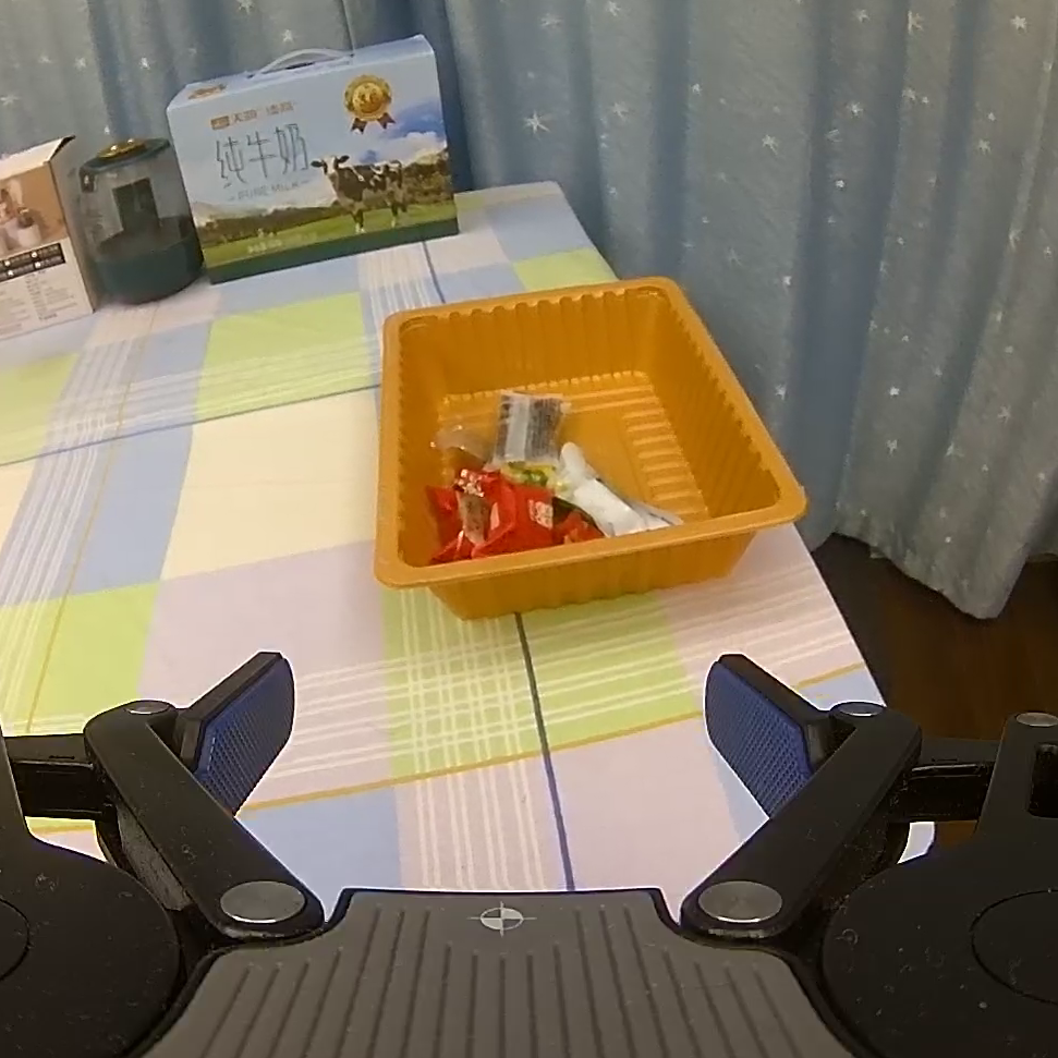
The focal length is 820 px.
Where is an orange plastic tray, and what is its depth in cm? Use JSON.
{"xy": [732, 416], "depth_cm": 46.1}
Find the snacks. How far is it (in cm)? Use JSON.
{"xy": [525, 498], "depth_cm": 44.9}
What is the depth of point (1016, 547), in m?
1.142
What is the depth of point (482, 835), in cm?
34.2
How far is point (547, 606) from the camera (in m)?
0.436
